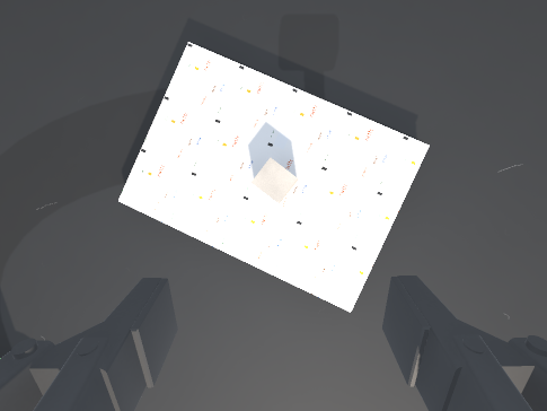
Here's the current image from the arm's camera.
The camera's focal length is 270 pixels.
What's the camera's distance to the spot at (x=190, y=285)? Answer in a sentence. Answer: The z-distance from the camera to the spot at (x=190, y=285) is 10.7 inches.
Determine whether the spot at (x=56, y=121) or the block seen at (x=274, y=181) is closer to the camera. Answer in a sentence. Answer: Measured from the camera, the closer of the spot at (x=56, y=121) and the block seen at (x=274, y=181) is the block seen at (x=274, y=181).
The spot at (x=42, y=157) — depth? Answer in a sentence. Answer: Looking through the camera, the spot at (x=42, y=157) is about 11.3 inches away.
Roughly how far is the block seen at (x=274, y=181) from the book seen at (x=302, y=133) in the actual scene? Reply in plain English. Answer: Straight-line distance, the block seen at (x=274, y=181) to the book seen at (x=302, y=133): 2.1 inches.
